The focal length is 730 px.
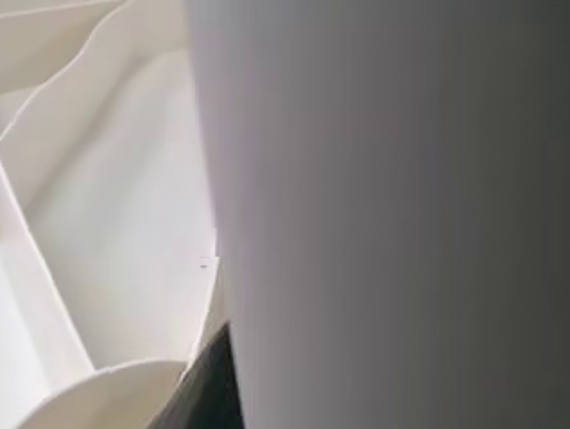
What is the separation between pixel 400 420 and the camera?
0.173 feet

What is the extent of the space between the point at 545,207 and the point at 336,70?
16 millimetres

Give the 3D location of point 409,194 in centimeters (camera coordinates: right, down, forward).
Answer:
(0.8, -0.1, 4.6)

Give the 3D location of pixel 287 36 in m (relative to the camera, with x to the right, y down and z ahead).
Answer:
(0.000, -0.011, 0.047)

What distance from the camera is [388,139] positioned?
0.150ft

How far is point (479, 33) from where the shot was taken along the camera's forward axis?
0.041m

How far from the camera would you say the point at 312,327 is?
0.176 ft

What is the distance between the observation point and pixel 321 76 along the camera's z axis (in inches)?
1.83

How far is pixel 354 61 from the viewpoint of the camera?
0.045 meters

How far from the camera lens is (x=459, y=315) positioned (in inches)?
1.89

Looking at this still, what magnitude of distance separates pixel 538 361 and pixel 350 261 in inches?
0.58

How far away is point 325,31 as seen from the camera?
0.045 meters

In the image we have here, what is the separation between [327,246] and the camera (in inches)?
2.00

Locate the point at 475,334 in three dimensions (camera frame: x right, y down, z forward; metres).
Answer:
(0.013, 0.008, 0.048)

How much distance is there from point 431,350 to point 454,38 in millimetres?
21
